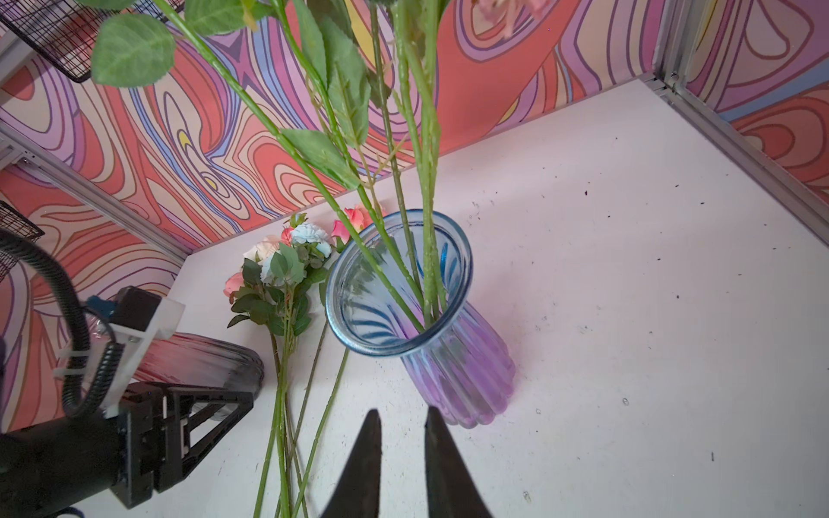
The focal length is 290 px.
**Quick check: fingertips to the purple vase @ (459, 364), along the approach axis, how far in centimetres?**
The purple vase @ (459, 364) lies ahead of the gripper tips, along the gripper axis, by 10.5 centimeters.

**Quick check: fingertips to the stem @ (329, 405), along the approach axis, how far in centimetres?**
The stem @ (329, 405) lies ahead of the gripper tips, along the gripper axis, by 20.6 centimeters.

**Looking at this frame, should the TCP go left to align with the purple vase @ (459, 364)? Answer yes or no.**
no

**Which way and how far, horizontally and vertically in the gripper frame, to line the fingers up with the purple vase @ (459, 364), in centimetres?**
In the gripper frame, pointing the fingers straight at the purple vase @ (459, 364) calls for a shift of 5.0 centimeters right and 8.3 centimeters down.

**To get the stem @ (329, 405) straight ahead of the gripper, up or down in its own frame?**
In the gripper's own frame, the vertical direction toward the stem @ (329, 405) is down.

